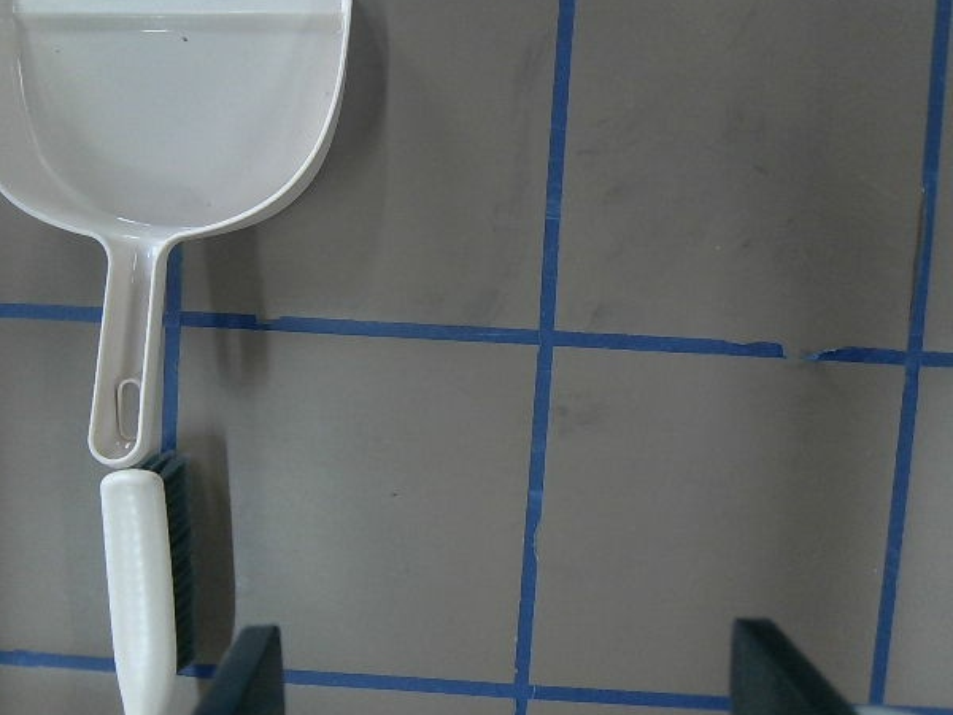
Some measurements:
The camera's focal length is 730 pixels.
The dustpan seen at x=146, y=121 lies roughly 0.434 meters from the fingertips.
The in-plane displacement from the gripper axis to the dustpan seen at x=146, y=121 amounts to 0.207 meters to the left and 0.190 meters up.
